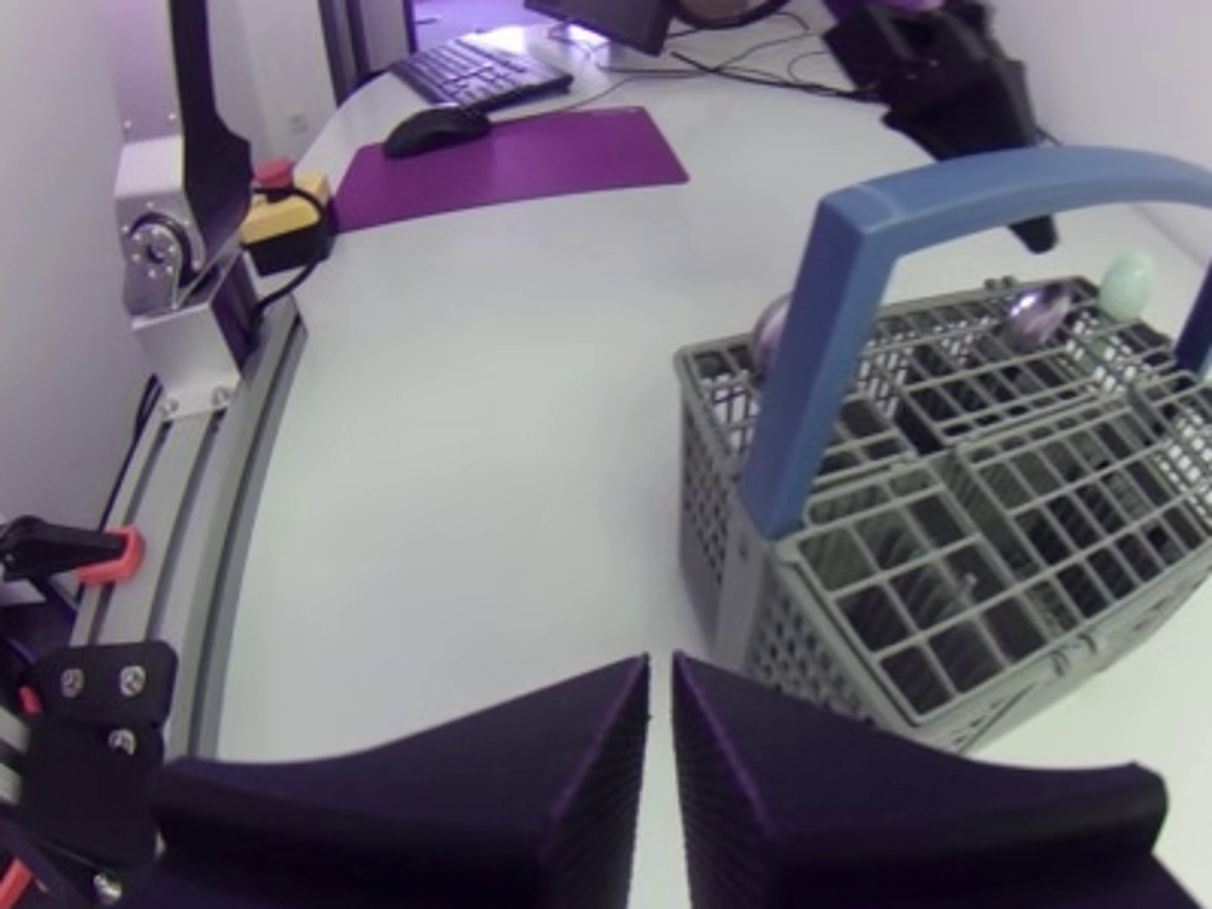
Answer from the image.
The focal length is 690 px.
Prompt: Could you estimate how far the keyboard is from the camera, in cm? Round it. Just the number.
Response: 83

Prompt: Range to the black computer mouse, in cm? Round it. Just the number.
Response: 65

